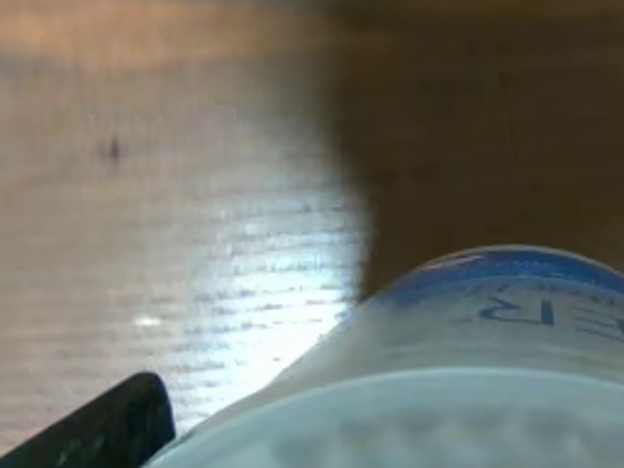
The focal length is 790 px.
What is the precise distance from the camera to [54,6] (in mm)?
164

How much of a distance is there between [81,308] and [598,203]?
0.356ft

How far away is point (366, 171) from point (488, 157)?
2.5 cm

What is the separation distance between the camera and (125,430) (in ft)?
0.33

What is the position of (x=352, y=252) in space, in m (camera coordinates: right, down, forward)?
(0.009, 0.004, 0.165)

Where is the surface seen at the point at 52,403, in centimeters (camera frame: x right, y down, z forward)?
(-5.2, 3.5, 18.6)

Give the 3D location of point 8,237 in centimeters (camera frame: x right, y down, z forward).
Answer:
(-5.9, 0.0, 17.8)

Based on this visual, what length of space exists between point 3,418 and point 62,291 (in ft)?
0.10

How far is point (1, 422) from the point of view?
18.9cm

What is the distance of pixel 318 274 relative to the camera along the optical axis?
16.7 cm

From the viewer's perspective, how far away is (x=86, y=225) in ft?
0.57

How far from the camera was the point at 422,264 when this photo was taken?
0.16 metres

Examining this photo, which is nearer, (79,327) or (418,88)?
(418,88)

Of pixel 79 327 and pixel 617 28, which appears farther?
pixel 79 327

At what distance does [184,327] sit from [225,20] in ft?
0.21

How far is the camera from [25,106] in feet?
0.56

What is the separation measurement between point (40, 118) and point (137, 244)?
0.03 m

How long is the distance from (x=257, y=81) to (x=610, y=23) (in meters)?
0.07

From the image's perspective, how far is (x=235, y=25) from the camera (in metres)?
0.16

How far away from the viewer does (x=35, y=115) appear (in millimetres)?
170
